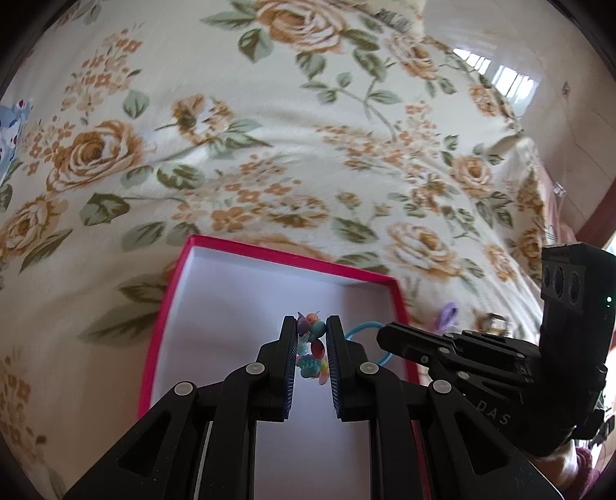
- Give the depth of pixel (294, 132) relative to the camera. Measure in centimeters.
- I'd say 37 cm.
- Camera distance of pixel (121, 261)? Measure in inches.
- Somewhere near 7 in.
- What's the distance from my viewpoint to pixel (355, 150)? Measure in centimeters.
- Pixel (355, 150) sits about 43 cm away.
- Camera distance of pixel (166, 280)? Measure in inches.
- It's 7 in away.
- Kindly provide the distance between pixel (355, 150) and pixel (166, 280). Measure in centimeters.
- roughly 40 cm
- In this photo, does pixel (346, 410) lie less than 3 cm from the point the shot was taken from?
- nope
